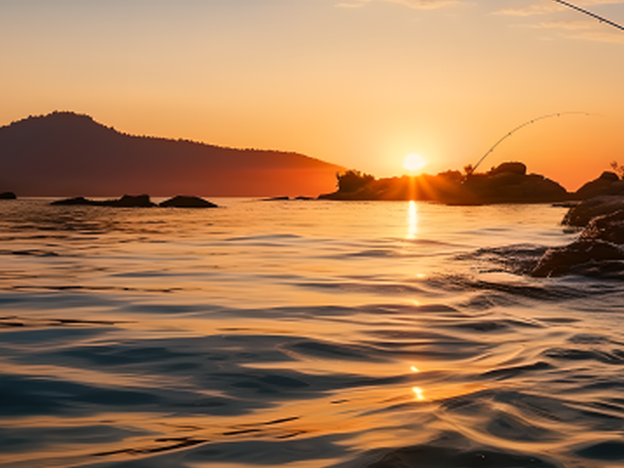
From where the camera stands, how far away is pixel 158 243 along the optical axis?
16.3m

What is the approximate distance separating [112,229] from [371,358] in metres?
17.6

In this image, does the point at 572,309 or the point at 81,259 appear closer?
the point at 572,309

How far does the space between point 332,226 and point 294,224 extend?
1552mm

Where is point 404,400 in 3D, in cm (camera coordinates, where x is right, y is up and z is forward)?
(48, -86, 400)

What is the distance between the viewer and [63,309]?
7.39 meters

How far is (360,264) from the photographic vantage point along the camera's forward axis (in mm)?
11769

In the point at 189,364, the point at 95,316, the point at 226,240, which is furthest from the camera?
the point at 226,240

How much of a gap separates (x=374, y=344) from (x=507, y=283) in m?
3.86

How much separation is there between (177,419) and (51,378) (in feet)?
3.94

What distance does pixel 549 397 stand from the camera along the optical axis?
394 centimetres

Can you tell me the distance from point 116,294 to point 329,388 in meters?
4.71

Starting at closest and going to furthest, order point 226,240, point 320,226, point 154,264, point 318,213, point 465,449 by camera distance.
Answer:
1. point 465,449
2. point 154,264
3. point 226,240
4. point 320,226
5. point 318,213

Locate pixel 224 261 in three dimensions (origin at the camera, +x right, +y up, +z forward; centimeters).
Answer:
(-132, -41, 1234)

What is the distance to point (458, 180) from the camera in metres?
66.1

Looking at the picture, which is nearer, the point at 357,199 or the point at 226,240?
the point at 226,240

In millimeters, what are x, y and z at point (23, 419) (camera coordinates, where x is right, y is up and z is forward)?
(-1286, -838, 3783)

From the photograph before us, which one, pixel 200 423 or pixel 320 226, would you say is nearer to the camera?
pixel 200 423

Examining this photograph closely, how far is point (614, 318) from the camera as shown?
256 inches

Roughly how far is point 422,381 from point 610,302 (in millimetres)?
3836

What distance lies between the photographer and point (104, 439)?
11.4 feet

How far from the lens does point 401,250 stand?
14.4 m

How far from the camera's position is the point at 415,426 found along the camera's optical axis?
347 centimetres
